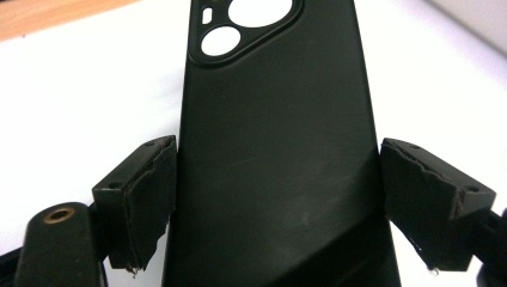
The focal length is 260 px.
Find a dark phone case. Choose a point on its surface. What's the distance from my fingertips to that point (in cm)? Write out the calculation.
Where the fingertips would meet: pixel (275, 161), depth ≈ 11.4 cm
Dark phone case: pixel (279, 223), depth ≈ 8.0 cm
Forward = object depth − fingertip depth = 8.0 − 11.4 = -3.4 cm
Right of the fingertips ≈ -0.2 cm
Down from the fingertips ≈ 1.7 cm
Distance = √(forward² + right² + down²) = √((-3.4)² + (-0.2)² + 1.7²) = 3.8 cm
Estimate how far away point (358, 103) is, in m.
0.090
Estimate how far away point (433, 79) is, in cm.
22.3
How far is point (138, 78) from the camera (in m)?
0.212
